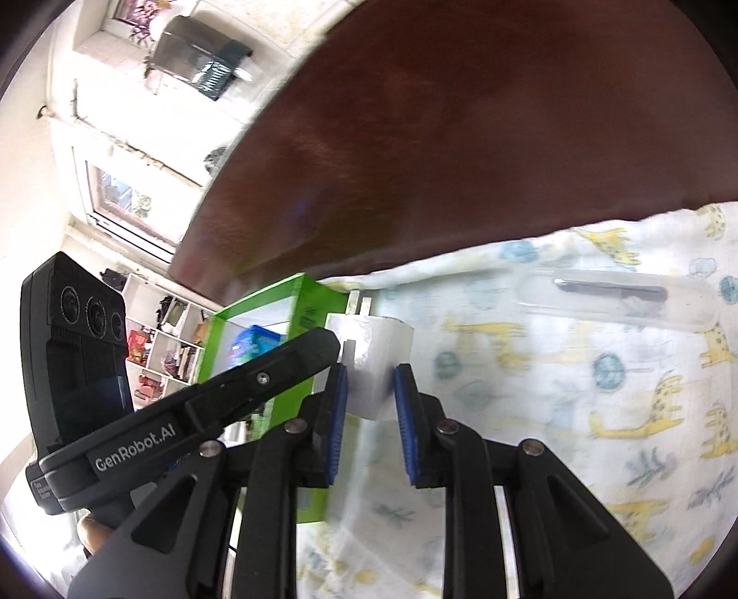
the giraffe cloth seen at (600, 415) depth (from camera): 10 cm
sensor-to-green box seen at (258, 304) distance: 30 cm
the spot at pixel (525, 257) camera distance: 14 cm
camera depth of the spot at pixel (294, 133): 11 cm
